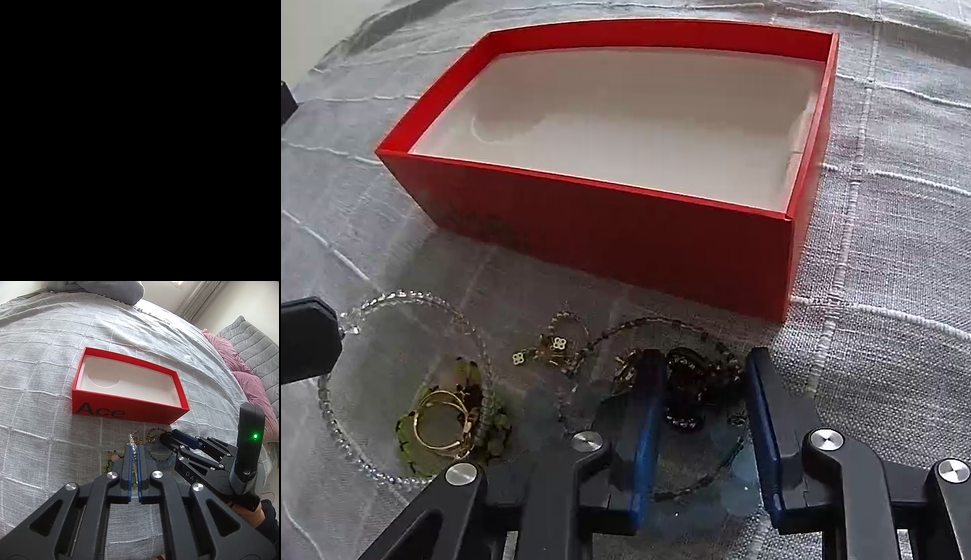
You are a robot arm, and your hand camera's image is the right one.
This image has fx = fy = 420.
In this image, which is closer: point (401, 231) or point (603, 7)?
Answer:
point (401, 231)
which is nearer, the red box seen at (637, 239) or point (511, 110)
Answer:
the red box seen at (637, 239)
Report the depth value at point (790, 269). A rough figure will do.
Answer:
approximately 10 centimeters
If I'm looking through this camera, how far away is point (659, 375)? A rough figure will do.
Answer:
approximately 11 centimeters
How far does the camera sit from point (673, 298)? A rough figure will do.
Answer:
approximately 15 centimeters
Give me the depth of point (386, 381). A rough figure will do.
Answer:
approximately 17 centimeters
